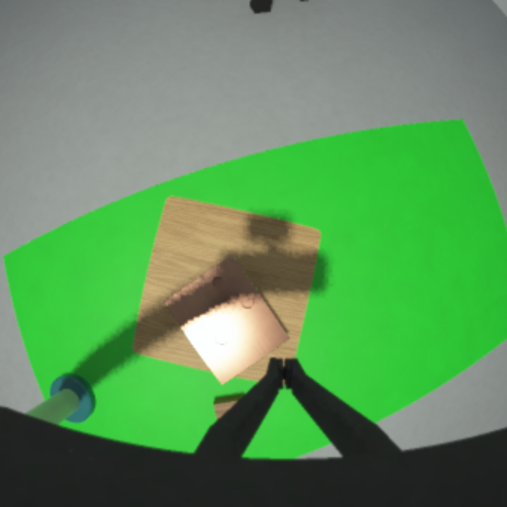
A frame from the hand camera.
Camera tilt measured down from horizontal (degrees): 81
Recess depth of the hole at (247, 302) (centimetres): 1.2
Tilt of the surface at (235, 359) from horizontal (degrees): 0
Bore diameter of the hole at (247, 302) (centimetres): 1.9
